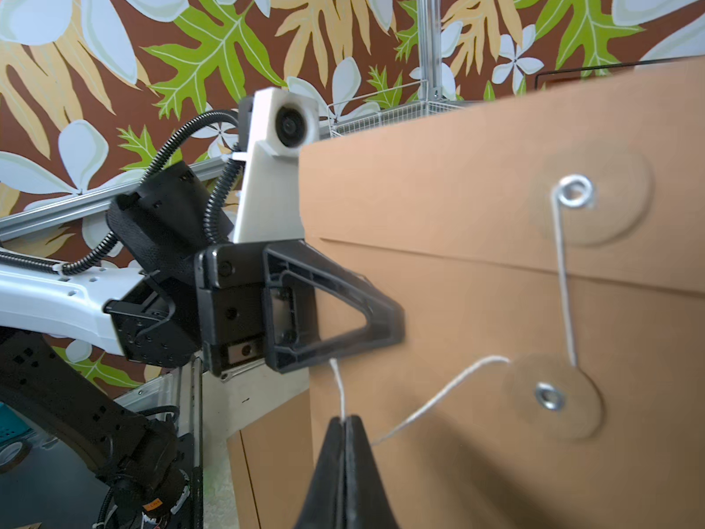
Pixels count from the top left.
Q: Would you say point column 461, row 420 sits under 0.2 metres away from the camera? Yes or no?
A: yes
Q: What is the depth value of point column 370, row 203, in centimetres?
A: 12.3 centimetres
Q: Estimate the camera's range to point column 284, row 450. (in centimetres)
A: 51.7 centimetres
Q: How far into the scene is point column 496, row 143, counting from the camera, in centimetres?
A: 8.6 centimetres
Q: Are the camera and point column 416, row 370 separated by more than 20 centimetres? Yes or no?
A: no
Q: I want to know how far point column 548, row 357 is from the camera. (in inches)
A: 3.4 inches
